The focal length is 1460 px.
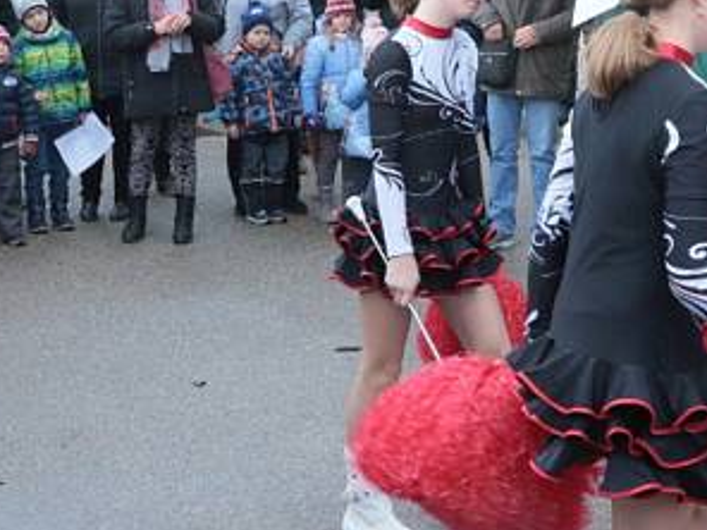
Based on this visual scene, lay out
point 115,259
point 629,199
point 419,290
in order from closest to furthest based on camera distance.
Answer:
point 629,199 → point 419,290 → point 115,259

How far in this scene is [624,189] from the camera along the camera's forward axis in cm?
274

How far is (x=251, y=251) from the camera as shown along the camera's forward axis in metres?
8.68

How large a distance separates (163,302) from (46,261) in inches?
47.8

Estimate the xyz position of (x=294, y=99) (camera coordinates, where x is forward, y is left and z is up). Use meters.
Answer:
(9.32, 0.37, 1.06)

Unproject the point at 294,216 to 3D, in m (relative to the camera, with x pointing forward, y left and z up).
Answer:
(9.66, 0.38, 0.33)

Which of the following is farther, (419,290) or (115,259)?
(115,259)

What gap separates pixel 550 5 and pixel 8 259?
3.42 metres

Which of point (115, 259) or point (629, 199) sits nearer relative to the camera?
point (629, 199)

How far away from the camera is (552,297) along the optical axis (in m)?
3.18

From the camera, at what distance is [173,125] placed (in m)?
9.10

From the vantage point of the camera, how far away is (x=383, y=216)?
413 cm

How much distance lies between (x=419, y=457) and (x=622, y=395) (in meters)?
0.48

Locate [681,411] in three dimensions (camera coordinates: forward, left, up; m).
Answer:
(2.74, -0.62, -0.28)

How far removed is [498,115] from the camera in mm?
8556

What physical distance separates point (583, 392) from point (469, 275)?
153 centimetres

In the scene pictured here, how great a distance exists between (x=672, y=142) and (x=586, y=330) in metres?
0.42

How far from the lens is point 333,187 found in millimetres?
9854

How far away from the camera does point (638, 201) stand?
2.73m

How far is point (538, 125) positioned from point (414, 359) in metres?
2.33

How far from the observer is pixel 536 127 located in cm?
847

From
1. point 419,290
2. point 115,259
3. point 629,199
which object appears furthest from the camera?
point 115,259

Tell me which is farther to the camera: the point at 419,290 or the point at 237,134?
the point at 237,134
